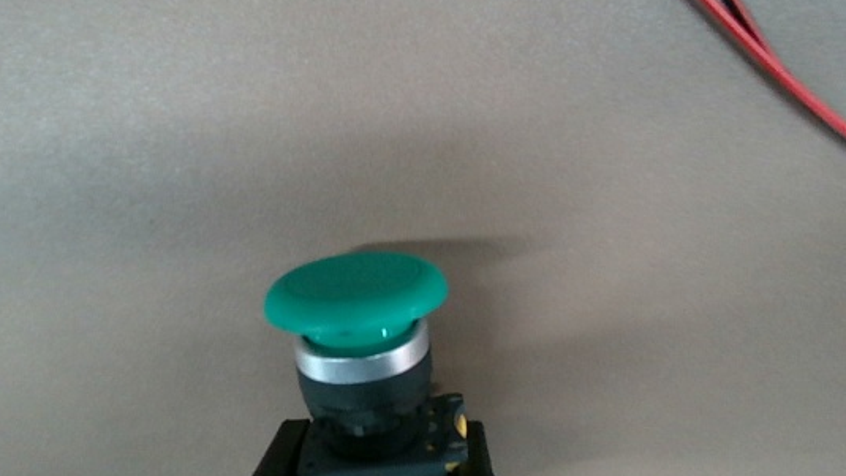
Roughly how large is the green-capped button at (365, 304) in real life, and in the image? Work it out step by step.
True size ≈ 3.7 cm
Endpoints: (264, 304), (440, 304)
Size in pixels = 440 − 264 = 176 px
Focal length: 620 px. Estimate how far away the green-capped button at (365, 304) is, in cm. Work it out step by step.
Distance from the camera = focal length × true size / size in pixels = 620 × 3.7 / 176 = 13.0 cm
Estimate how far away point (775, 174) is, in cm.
13.8
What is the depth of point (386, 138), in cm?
14.2
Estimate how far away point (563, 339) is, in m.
0.15
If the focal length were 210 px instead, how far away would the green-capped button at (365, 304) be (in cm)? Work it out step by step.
Distance from the camera = focal length × true size / size in pixels = 210 × 3.7 / 176 = 4.4 cm
